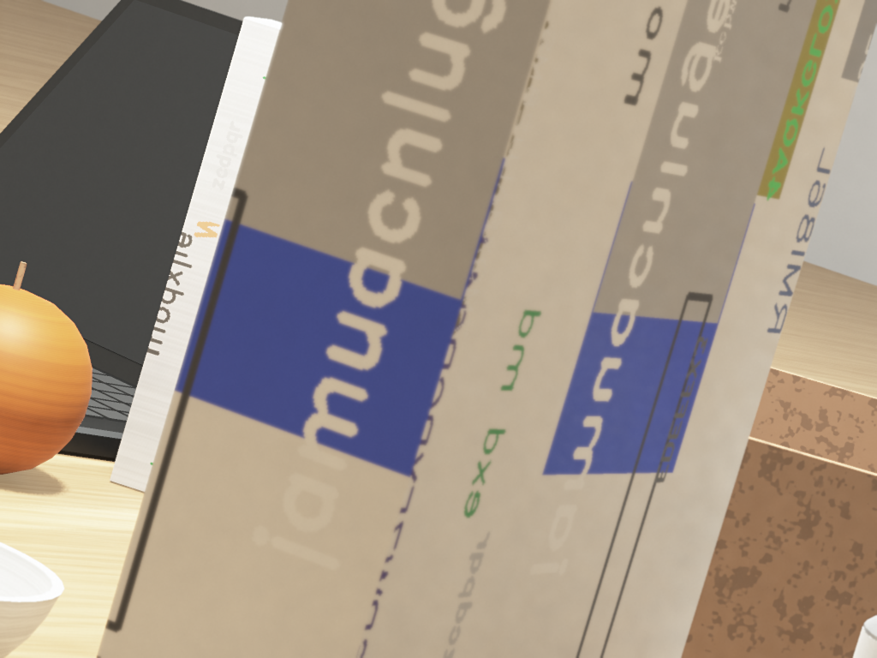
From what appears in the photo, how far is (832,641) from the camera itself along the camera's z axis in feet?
3.493

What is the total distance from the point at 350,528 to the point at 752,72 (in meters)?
0.157

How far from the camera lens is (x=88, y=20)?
498.3 cm

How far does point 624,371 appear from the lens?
2.573 feet

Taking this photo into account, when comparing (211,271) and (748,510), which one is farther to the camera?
(748,510)

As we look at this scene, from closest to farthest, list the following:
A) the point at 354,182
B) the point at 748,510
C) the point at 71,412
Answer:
the point at 354,182, the point at 748,510, the point at 71,412

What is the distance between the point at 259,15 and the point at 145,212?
3.292 m

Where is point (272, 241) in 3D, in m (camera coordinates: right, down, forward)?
(-0.033, -0.017, 0.715)

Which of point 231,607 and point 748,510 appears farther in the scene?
point 748,510

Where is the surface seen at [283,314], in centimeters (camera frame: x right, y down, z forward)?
(-3.1, -0.3, 71.4)

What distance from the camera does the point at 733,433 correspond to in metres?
0.859

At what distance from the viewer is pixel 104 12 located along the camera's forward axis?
5098mm

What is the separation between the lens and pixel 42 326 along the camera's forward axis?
51.28 inches

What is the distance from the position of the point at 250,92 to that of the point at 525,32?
0.681m

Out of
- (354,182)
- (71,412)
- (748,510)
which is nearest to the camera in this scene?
(354,182)

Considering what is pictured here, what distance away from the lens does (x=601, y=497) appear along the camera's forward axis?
0.795 metres

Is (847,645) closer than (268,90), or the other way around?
(268,90)

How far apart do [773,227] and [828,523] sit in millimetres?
238

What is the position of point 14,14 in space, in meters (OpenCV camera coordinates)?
(-0.536, -0.398, 4.587)

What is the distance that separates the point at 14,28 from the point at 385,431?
360.5 centimetres

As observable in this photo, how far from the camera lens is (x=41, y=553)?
1.211 meters

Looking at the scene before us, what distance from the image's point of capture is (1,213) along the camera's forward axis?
1.698 m

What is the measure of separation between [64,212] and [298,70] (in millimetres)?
974
